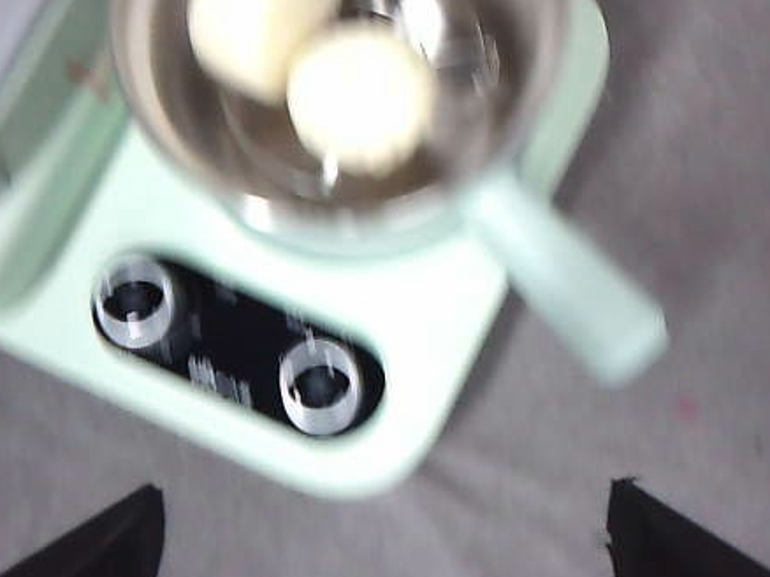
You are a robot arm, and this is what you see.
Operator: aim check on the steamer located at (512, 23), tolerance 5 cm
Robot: Nope
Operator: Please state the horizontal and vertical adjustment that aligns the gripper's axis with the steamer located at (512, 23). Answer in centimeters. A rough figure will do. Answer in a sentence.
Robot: Shift 5 cm to the right and 7 cm up.
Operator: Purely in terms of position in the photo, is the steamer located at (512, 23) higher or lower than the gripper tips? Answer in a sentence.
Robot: In the photo, the steamer located at (512, 23) appears higher than the gripper tips.
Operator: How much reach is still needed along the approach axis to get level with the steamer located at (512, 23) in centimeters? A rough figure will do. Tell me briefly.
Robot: 20 cm or so.
